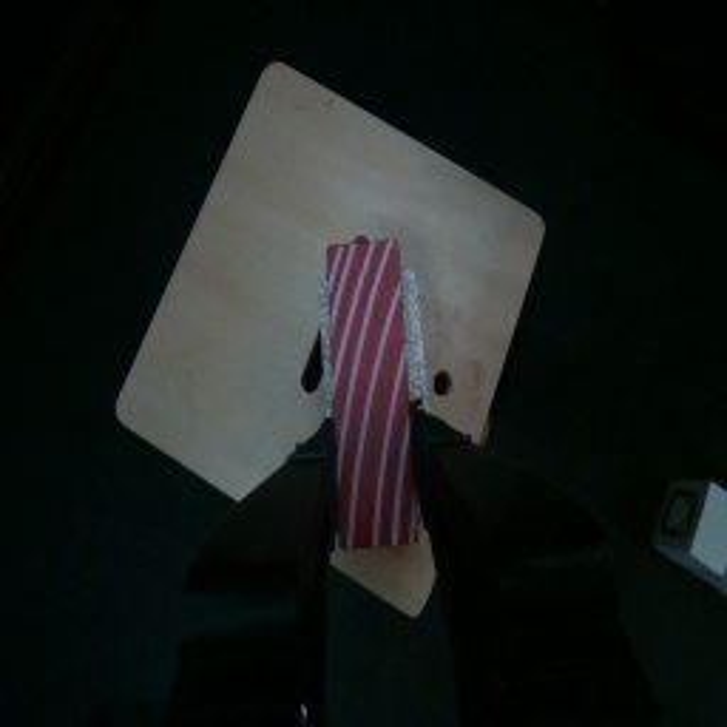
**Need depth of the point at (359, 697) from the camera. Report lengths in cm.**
Approx. 28.8 centimetres

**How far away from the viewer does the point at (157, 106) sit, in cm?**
Approx. 33.9 centimetres

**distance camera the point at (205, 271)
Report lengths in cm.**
Approx. 25.7 centimetres

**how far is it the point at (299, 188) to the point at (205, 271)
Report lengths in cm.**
Approx. 6.5 centimetres

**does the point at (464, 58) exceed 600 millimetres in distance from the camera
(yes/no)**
No

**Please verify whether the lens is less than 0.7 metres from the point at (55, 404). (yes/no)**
Yes

